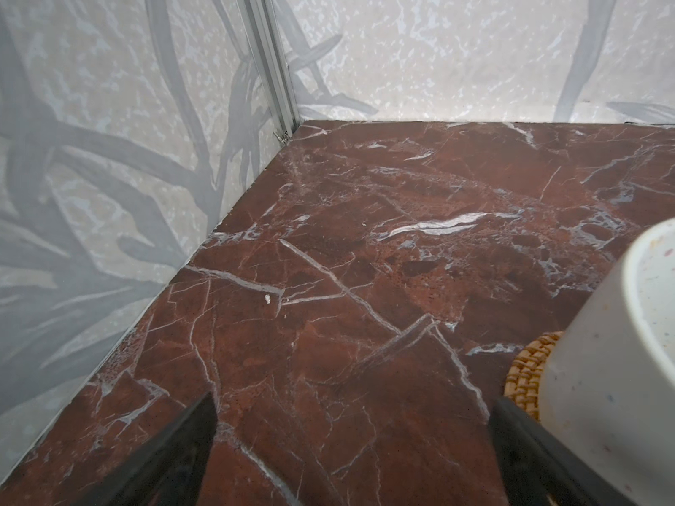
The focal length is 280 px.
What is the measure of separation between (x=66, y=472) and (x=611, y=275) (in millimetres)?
282

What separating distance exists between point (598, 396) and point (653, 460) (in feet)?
0.055

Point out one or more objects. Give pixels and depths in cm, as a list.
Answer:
- white cup (649,351): 6.7 cm

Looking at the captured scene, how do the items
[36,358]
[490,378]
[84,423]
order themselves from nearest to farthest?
[490,378] < [84,423] < [36,358]

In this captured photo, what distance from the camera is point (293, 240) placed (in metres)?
0.268

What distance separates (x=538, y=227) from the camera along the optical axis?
0.228m

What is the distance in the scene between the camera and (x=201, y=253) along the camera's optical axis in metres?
0.278

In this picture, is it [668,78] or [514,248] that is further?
[668,78]

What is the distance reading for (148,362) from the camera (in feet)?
0.691

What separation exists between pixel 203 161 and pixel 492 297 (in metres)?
0.341

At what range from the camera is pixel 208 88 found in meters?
0.345

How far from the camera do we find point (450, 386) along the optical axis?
0.535 feet

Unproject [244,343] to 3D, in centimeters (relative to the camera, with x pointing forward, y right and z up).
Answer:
(20.6, -6.6, -6.0)

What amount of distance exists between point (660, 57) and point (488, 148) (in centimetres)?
19.7

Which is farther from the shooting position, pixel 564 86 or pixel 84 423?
pixel 564 86

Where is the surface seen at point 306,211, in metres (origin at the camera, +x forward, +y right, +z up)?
(0.292, -0.031, 0.039)

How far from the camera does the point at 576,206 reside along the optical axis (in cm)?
23.4

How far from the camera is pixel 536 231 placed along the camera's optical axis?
8.83 inches
